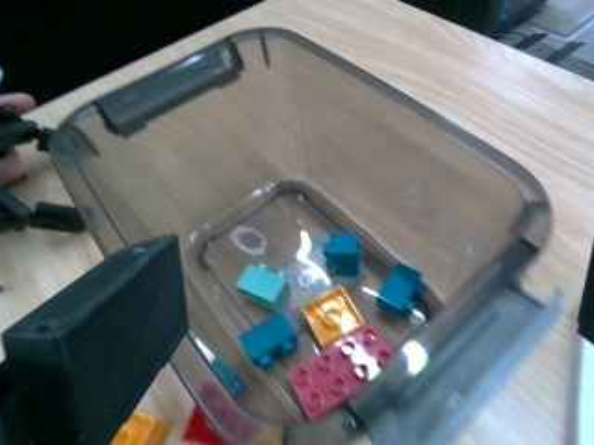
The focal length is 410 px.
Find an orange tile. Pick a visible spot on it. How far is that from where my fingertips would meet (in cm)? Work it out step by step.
Where the fingertips would meet: at (379, 245), depth: about 11.2 cm
Orange tile: at (331, 312), depth: about 26.9 cm
Forward = object depth - fingertip depth = 26.9 - 11.2 = 15.7 cm
Right of the fingertips: about -2.0 cm
Down from the fingertips: about 5.4 cm
Total distance = sqrt(forward^2 + right^2 + down^2) = sqrt(15.7^2 + (-2.0)^2 + 5.4^2) = 16.7 cm
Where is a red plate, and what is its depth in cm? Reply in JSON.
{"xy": [344, 360], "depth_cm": 24.8}
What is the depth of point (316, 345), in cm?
26.8
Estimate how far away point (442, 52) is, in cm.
46.6
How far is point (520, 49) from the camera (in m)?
1.547
